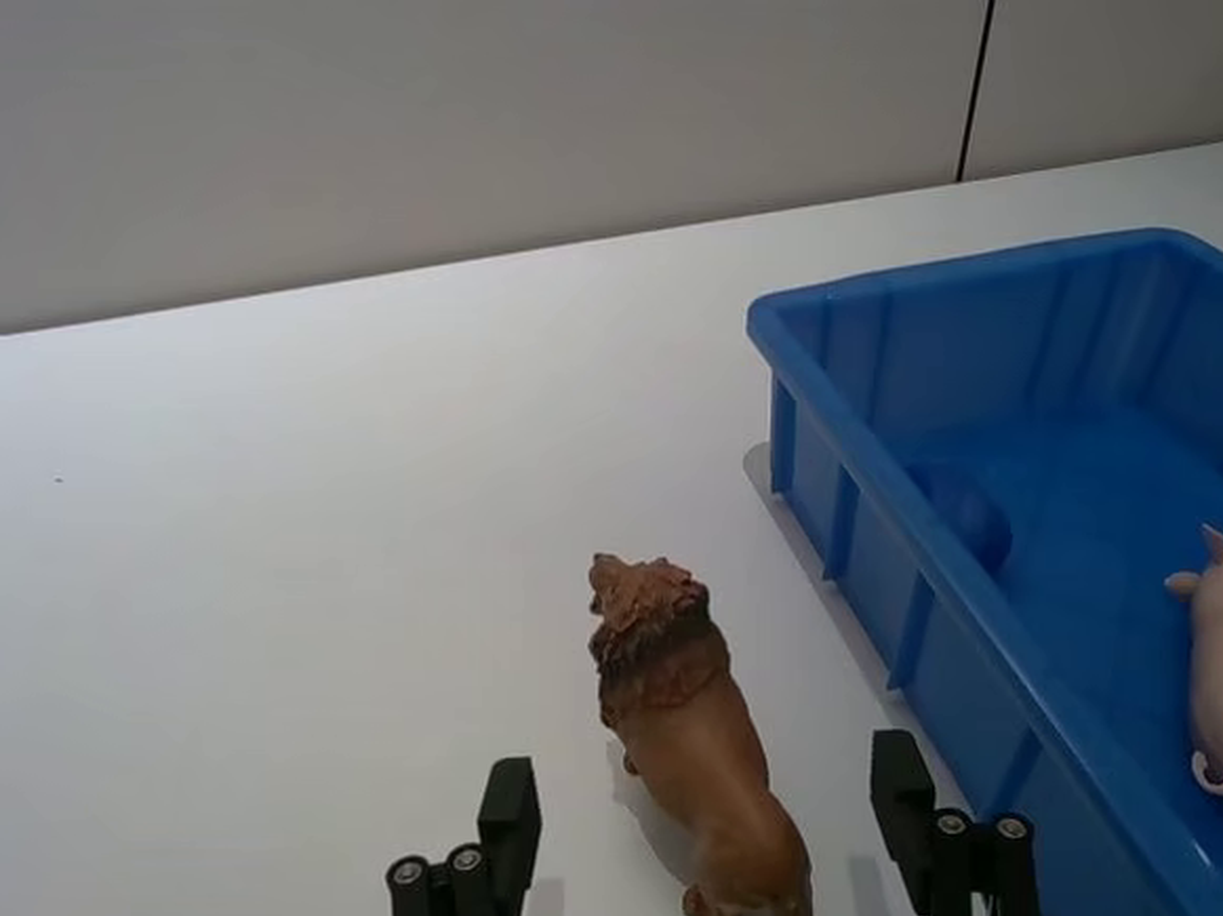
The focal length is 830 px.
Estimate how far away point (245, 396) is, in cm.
35.4
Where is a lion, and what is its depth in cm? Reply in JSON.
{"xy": [689, 746], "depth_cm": 17.2}
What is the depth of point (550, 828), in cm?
22.1
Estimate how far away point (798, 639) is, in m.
0.266
